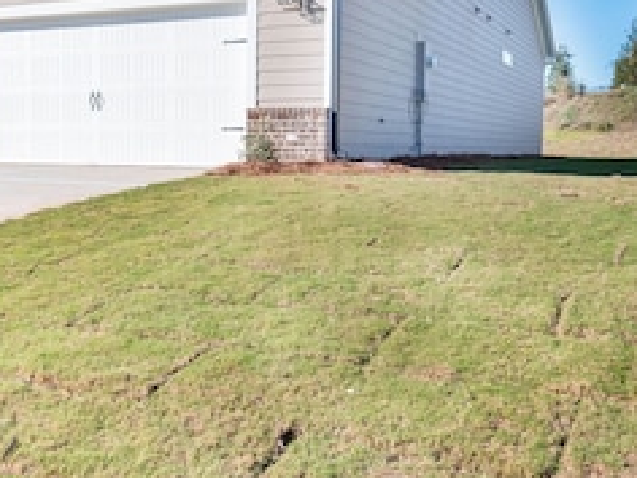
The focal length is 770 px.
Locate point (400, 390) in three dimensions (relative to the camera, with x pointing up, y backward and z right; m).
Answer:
(-0.64, -3.43, 0.33)

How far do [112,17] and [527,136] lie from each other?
530 inches

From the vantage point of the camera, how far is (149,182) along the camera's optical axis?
8.86 m

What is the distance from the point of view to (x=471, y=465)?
285 cm

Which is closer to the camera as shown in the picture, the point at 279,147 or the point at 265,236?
the point at 265,236

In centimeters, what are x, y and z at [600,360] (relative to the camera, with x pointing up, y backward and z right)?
(-52, -360, 121)

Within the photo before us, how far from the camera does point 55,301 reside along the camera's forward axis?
15.1ft

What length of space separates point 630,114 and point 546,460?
104 feet

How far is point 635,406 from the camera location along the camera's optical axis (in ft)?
10.5

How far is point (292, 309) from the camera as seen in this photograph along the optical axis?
436cm

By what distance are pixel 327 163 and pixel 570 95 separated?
3075cm

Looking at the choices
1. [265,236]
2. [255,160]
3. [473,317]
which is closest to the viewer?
[473,317]

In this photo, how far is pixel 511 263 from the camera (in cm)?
510

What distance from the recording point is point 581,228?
237 inches

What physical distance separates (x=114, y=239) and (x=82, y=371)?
2401 millimetres

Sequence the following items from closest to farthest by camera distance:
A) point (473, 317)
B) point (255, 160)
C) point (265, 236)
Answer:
point (473, 317)
point (265, 236)
point (255, 160)

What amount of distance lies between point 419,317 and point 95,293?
6.51 feet

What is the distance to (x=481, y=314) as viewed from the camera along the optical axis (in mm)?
4226

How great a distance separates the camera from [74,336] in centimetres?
406

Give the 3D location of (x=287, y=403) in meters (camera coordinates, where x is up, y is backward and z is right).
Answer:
(-0.69, -3.33, -0.15)

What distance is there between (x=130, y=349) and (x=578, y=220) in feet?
12.8

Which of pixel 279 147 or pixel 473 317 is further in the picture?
pixel 279 147
